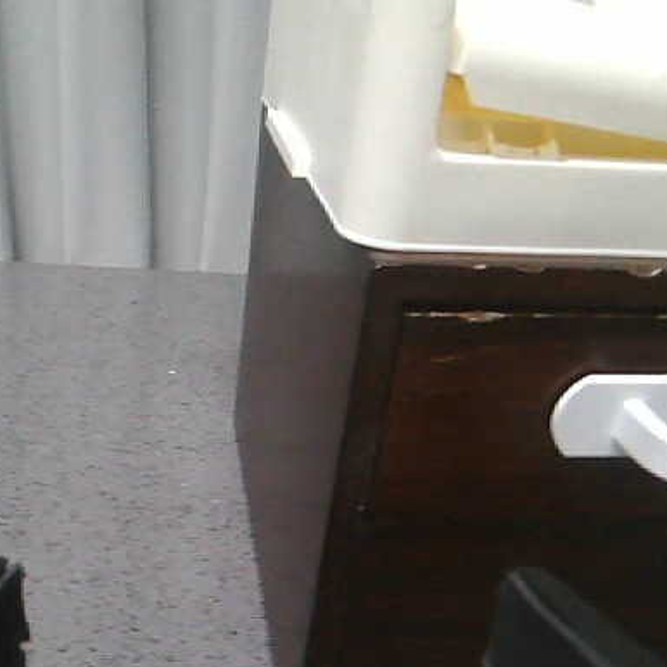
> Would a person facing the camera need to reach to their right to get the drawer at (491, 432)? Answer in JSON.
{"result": "no"}
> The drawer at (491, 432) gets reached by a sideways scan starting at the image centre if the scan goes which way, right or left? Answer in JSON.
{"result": "right"}
